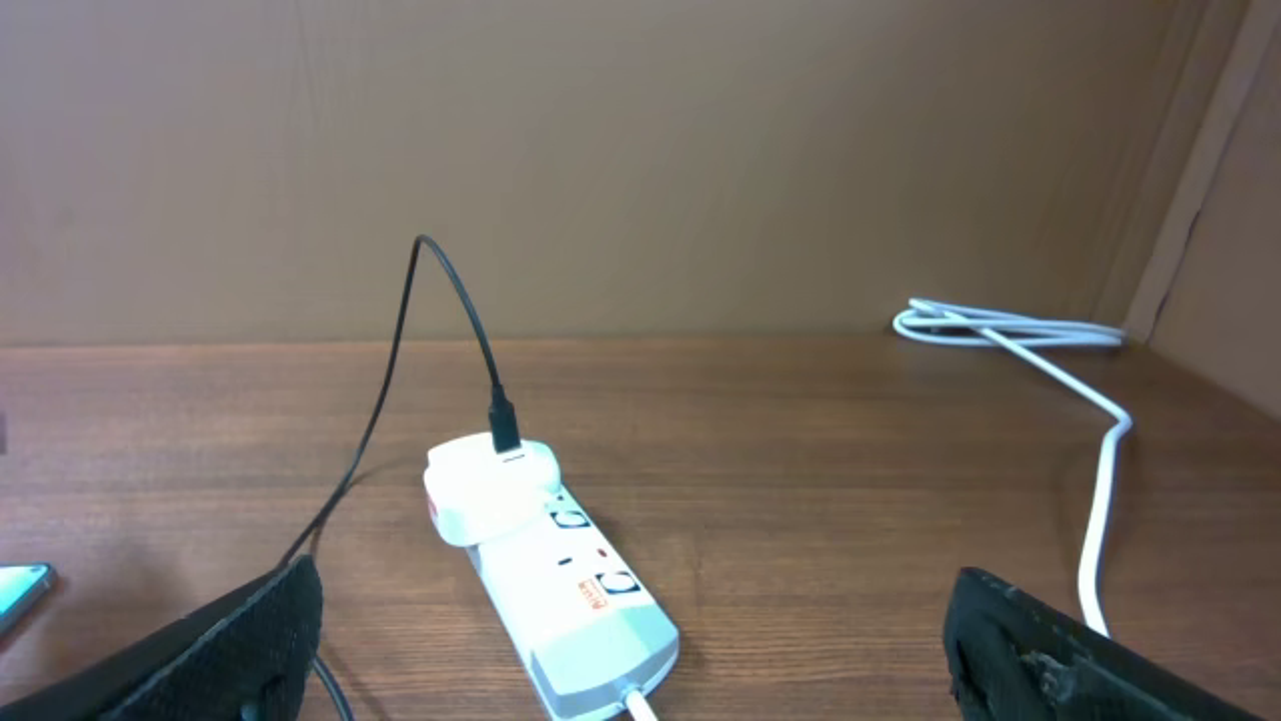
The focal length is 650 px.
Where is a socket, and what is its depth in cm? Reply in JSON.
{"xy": [571, 589], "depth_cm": 31.1}
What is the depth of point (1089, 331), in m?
0.618
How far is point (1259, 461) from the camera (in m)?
0.456
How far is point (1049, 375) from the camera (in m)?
0.572
